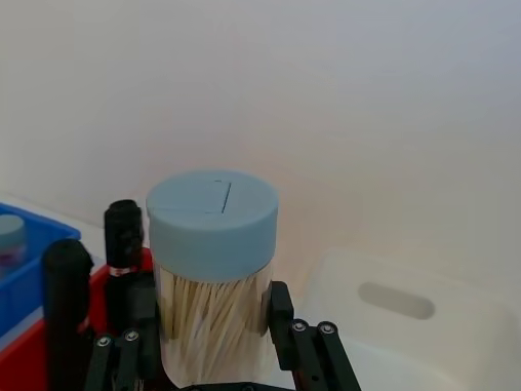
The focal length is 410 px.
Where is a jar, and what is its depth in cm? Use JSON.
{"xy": [212, 218], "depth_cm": 12.7}
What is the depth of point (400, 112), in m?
0.417
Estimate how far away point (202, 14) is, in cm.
47.5
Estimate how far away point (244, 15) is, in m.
0.454
